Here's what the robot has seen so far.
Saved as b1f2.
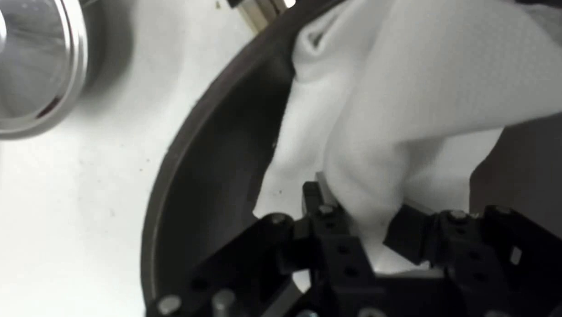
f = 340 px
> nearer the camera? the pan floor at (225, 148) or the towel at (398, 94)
the towel
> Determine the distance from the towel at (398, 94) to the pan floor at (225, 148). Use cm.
8.5 cm
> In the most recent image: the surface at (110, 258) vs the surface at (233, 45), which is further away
the surface at (110, 258)
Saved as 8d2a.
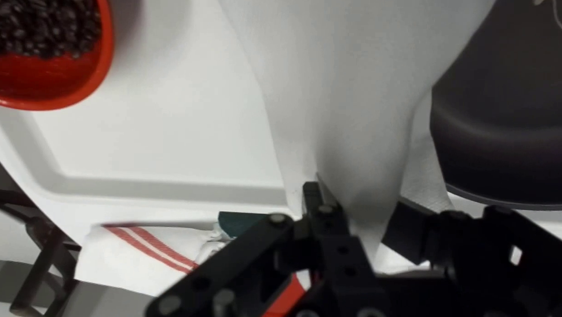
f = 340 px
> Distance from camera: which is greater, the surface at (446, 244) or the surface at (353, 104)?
the surface at (353, 104)
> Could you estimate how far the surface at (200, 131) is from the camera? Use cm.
31.6 cm
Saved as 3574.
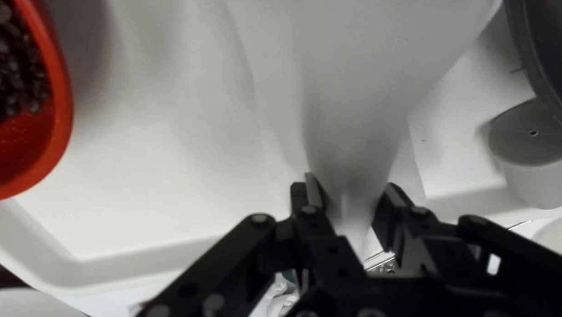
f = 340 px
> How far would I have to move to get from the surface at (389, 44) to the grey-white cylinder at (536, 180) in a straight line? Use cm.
14.1 cm
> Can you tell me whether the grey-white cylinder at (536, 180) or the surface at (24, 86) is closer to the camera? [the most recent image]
the surface at (24, 86)
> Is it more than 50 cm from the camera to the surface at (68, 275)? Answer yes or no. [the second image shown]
yes
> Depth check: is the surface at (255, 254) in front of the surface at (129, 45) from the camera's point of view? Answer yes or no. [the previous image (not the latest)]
yes
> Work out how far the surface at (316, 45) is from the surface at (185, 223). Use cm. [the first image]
10.6 cm
